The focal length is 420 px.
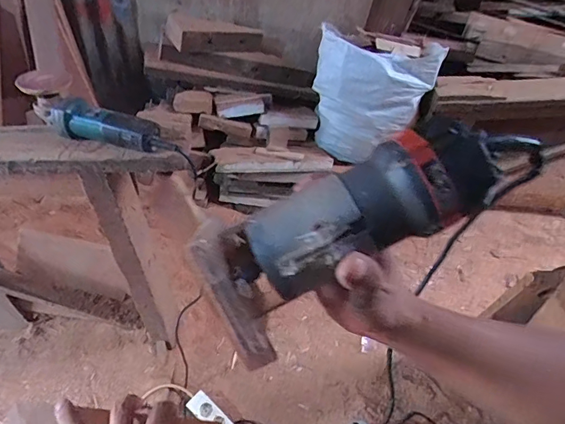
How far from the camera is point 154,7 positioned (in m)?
1.424

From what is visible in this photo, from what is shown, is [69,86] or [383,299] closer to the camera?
[383,299]

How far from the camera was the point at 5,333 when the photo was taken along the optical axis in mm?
1324

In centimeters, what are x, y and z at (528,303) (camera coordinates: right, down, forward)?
(60.4, 22.5, 104.0)

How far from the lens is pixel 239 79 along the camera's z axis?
1.554 m

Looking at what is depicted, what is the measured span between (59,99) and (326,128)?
0.987m

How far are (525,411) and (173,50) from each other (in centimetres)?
135.1

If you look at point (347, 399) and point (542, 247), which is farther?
point (542, 247)

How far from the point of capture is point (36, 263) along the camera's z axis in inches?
45.40

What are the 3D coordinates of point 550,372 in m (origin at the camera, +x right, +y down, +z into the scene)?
(0.236, 0.141, 0.373)

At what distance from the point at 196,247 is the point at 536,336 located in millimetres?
334

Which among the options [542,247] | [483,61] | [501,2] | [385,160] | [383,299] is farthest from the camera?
[542,247]

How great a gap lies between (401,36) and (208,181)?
2.724 feet

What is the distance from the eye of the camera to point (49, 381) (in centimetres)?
127.5

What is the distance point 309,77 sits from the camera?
1529 millimetres

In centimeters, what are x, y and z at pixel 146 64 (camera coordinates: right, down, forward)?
(-47.5, -51.4, 147.6)

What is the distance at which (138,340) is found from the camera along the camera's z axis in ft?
4.235

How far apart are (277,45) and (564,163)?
107.9 centimetres

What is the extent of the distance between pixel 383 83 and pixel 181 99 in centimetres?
67.5

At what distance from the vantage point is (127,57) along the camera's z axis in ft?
4.993

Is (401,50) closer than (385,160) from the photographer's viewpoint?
No

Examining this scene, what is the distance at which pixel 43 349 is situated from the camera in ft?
4.222

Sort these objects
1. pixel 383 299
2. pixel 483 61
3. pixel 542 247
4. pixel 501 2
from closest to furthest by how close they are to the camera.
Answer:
pixel 383 299 < pixel 501 2 < pixel 483 61 < pixel 542 247
